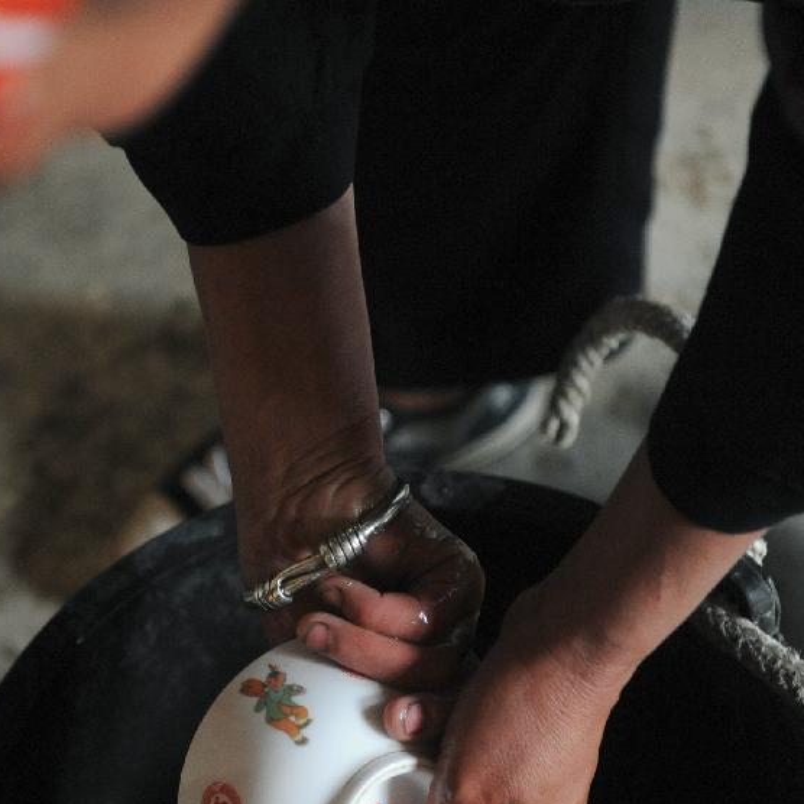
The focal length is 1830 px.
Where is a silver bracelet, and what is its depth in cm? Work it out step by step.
Position in the image: (327, 556)
Opposite edges: (255, 606), (409, 496)
Span in pixels = √((409 - 255)² + (606 - 496)²) = 189 px
Actual span ≈ 7.2 cm
Depth = focal length × actual span / span in pixels = 1830 × 7.2 / 189 = 69.7 cm
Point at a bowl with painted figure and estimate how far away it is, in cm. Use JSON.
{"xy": [298, 794], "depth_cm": 65.0}
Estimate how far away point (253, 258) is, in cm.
67.9
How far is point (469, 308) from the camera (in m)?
0.942
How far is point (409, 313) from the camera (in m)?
0.936
